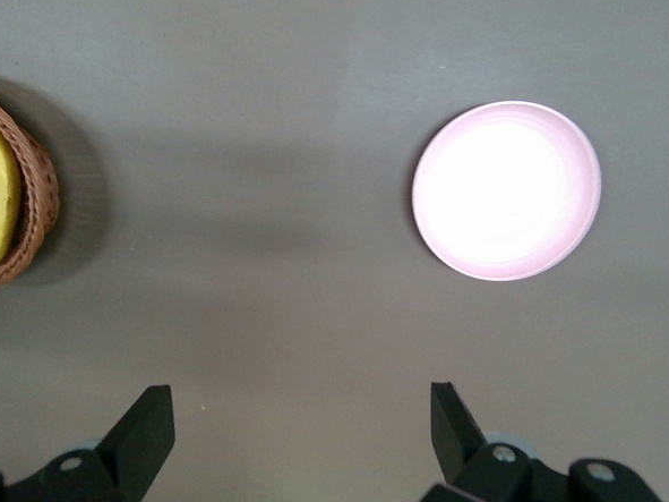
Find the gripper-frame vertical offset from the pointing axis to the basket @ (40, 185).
7.4 centimeters up.
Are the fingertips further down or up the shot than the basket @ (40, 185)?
Down.
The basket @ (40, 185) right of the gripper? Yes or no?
No.
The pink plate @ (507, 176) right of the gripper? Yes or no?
Yes.
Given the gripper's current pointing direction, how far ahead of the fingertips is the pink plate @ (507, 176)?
32.8 centimeters.
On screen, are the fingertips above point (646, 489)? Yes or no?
Yes.
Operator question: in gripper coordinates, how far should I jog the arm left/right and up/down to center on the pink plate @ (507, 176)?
20.9 centimeters to the right, then 8.4 centimeters up.
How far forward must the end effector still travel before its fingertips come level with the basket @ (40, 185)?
31.5 centimeters.
